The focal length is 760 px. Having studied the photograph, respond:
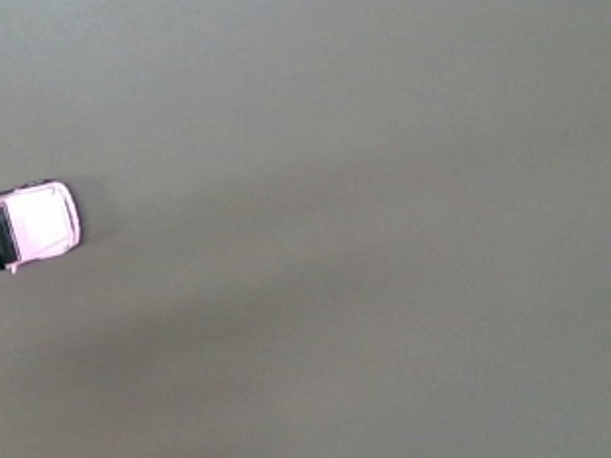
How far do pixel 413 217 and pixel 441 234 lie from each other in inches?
1.03

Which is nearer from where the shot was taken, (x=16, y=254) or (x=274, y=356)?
(x=16, y=254)

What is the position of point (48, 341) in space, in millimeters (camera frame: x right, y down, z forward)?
(-195, 85, 555)

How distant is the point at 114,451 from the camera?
58.5 centimetres

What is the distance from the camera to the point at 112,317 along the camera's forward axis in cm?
56.1

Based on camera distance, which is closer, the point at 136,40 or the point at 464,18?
the point at 136,40

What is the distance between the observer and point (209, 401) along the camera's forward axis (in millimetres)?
591

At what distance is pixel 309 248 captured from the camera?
57.9 centimetres

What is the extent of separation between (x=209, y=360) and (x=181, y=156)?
16.0cm

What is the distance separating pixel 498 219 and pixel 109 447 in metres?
0.348

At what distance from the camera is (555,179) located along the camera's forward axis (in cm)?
60.5

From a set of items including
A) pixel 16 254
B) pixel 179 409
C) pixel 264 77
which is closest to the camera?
pixel 16 254

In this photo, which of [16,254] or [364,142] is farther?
[364,142]

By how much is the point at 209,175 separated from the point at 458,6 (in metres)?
0.211

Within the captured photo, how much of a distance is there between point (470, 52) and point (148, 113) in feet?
0.766

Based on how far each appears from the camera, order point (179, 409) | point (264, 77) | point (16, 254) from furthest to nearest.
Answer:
1. point (179, 409)
2. point (264, 77)
3. point (16, 254)

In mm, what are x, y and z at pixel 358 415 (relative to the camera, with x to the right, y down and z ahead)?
(41, 150, 619)

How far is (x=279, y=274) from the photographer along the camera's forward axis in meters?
0.579

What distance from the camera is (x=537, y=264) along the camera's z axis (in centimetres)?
61.9

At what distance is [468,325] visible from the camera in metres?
0.619

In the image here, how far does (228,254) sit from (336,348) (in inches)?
4.54

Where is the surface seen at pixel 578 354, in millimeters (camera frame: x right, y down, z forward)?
(214, 101, 644)

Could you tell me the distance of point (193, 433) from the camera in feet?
1.952
